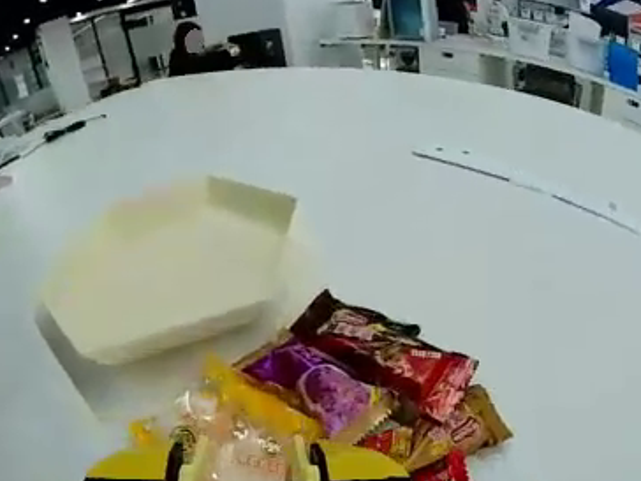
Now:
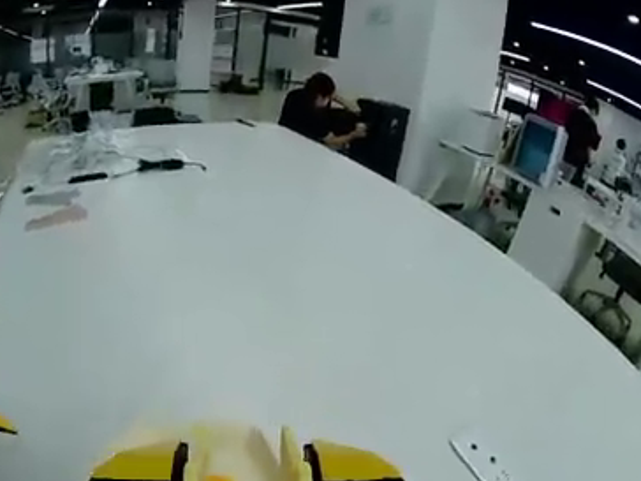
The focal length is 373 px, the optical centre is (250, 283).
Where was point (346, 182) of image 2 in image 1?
[236, 80]
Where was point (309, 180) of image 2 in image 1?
[202, 89]
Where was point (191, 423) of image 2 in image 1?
[145, 201]
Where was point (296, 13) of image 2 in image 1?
[146, 0]
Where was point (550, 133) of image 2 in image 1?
out of view
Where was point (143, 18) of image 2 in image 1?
[6, 64]
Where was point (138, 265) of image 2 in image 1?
[66, 176]
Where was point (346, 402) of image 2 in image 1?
[295, 158]
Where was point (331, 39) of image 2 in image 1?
[185, 0]
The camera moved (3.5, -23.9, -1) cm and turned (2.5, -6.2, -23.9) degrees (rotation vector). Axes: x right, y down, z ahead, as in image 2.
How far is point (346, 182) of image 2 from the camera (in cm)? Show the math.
Match in image 1: (236, 80)
Lens distortion: too large to triangulate
Depth by eye ≈ 111.8 cm
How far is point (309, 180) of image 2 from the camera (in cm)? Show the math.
Match in image 1: (202, 89)
Lens distortion: too large to triangulate
Depth by eye ≈ 108.8 cm
